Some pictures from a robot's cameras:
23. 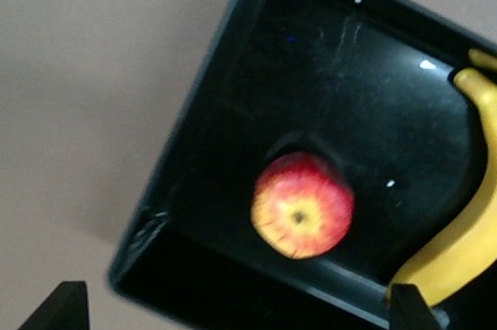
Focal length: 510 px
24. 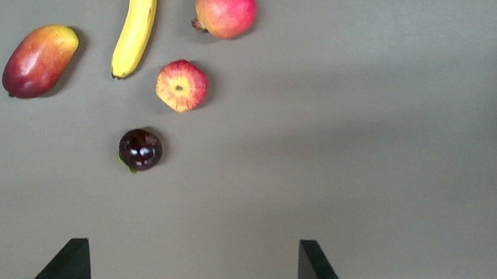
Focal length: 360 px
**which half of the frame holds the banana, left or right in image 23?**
Right

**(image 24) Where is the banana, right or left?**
Left

